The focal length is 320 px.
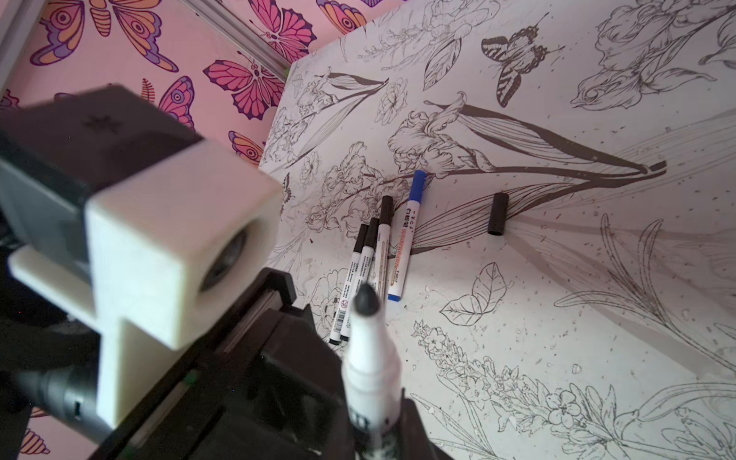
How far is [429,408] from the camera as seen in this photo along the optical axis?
0.28 meters

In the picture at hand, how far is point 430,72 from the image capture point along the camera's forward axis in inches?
16.01

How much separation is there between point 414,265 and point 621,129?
0.20 meters

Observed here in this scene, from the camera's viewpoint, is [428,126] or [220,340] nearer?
[220,340]

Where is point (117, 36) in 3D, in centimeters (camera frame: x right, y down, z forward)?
(-44.0, -31.9, 57.7)

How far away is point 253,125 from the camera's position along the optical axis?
29.51 inches

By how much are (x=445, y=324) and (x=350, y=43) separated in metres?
0.49

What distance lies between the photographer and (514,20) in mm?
342

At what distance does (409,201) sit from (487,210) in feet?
0.28

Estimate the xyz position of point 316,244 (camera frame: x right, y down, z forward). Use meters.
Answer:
(-0.075, 0.020, 0.463)

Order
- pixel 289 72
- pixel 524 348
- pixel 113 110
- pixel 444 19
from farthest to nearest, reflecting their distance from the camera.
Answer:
pixel 289 72 > pixel 444 19 > pixel 524 348 > pixel 113 110

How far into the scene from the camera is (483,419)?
0.24 metres

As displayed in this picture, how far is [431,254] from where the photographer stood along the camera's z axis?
32.3 cm

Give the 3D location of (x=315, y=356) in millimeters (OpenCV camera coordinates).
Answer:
(-20, 45, 119)

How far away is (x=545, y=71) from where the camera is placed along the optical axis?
299mm

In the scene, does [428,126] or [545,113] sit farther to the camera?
[428,126]

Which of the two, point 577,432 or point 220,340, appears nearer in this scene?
point 220,340

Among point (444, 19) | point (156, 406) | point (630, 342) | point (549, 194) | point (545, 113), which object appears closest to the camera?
point (156, 406)

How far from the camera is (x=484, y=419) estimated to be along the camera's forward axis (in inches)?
9.55

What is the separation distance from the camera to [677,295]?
0.19 m

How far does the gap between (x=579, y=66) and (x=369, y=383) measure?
0.32m

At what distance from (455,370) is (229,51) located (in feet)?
2.44

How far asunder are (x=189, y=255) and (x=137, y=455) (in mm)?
76
